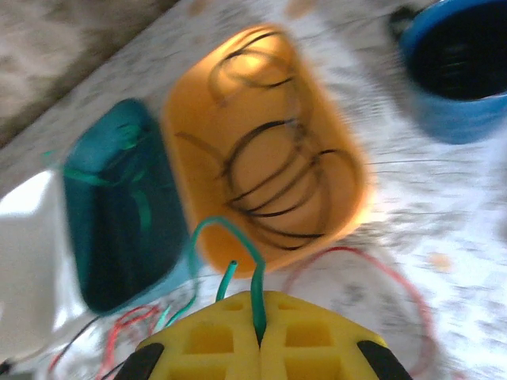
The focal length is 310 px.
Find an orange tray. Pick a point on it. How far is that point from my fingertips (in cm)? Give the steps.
Where the fingertips would meet: at (259, 307), depth ≈ 9.3 cm
Orange tray: at (211, 108), depth ≈ 39.1 cm
Ahead = object depth - fingertip depth = 39.1 - 9.3 = 29.8 cm
Right of the fingertips ≈ -5.7 cm
Down from the fingertips ≈ -13.8 cm
Total distance = √(ahead² + right² + down²) = √(29.8² + (-5.7)² + (-13.8)²) = 33.3 cm
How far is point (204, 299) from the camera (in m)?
0.339
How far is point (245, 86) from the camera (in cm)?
38.0
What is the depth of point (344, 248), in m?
0.287
